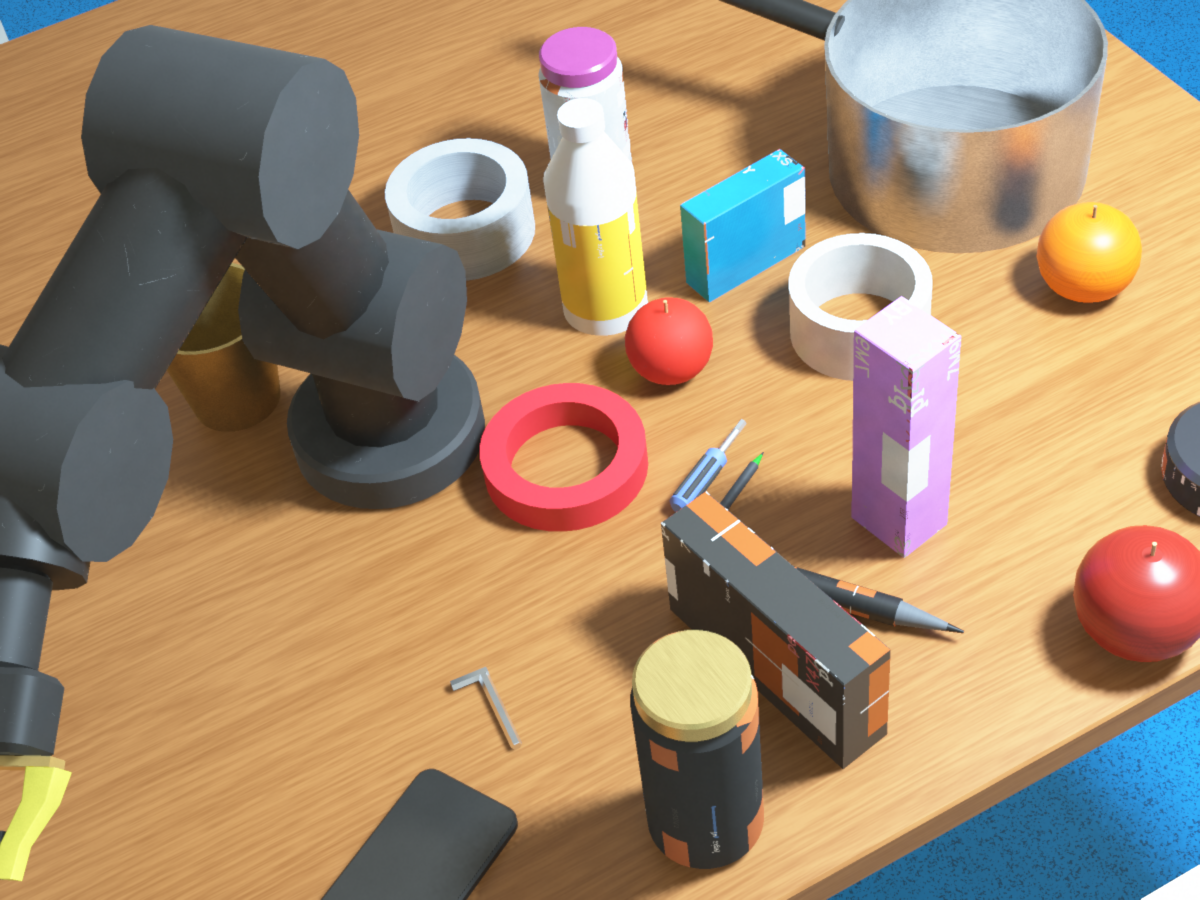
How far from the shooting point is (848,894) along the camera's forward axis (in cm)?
200.5

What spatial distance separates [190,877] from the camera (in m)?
1.068

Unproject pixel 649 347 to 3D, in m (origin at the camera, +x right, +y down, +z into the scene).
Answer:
(0.034, -0.070, 1.251)

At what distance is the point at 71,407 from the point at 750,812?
42.3cm

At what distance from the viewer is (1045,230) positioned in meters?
1.284

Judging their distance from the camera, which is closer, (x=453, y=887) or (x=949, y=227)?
(x=453, y=887)

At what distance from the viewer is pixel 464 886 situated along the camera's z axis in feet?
3.406

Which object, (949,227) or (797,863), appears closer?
(797,863)

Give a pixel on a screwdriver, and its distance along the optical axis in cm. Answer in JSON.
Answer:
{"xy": [704, 471], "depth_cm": 121.2}

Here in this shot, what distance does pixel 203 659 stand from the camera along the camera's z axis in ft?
3.839

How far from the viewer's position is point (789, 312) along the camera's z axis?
52.13 inches

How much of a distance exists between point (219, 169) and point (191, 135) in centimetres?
2.3

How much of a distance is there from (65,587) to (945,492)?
1.746ft

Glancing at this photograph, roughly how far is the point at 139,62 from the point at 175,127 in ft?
0.148

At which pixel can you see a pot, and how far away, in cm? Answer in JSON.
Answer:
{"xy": [961, 89], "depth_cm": 146.4}

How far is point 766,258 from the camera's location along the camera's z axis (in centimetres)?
134.7

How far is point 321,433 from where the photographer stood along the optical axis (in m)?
1.241

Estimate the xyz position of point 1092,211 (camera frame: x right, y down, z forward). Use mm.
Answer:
(339, -164, 1269)

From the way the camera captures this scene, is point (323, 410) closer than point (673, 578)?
No
